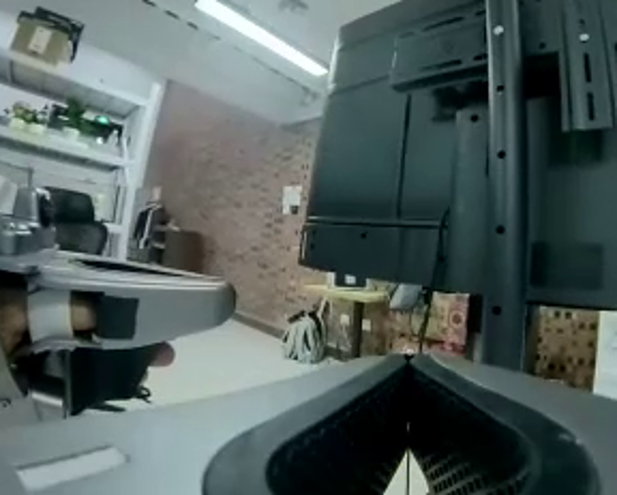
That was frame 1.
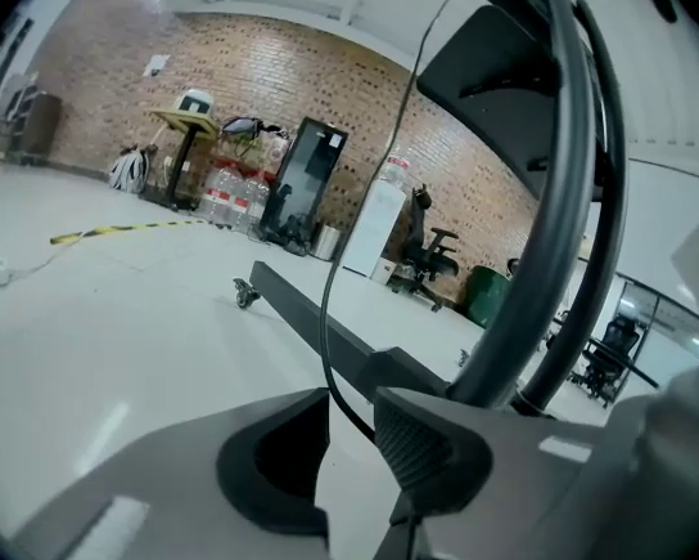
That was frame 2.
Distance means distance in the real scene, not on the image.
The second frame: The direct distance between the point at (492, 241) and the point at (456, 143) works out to 141.2 cm.
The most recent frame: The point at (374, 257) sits 173.2 cm from the camera.
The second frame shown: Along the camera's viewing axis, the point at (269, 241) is 147.1 cm out.
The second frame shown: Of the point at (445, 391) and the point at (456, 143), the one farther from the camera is the point at (456, 143).
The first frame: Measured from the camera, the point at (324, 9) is 201.9 cm away.
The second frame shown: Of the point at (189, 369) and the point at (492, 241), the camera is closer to the point at (189, 369).
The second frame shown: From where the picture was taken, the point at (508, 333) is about 13.1 cm away.
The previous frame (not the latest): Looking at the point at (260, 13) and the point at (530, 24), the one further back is the point at (260, 13).
